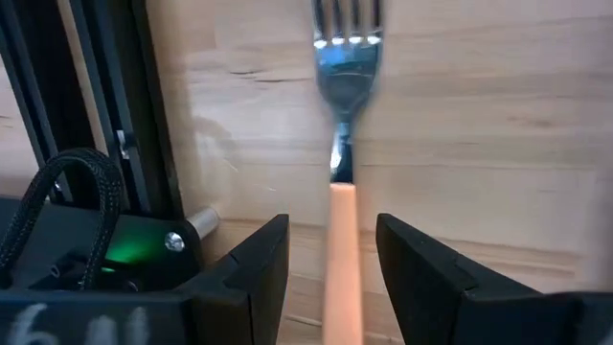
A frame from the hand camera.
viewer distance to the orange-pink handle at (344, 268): 0.130 metres
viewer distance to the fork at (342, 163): 0.120 metres
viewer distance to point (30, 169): 0.185 metres
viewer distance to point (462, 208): 0.111 metres
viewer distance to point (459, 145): 0.105 metres
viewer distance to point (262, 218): 0.141 metres
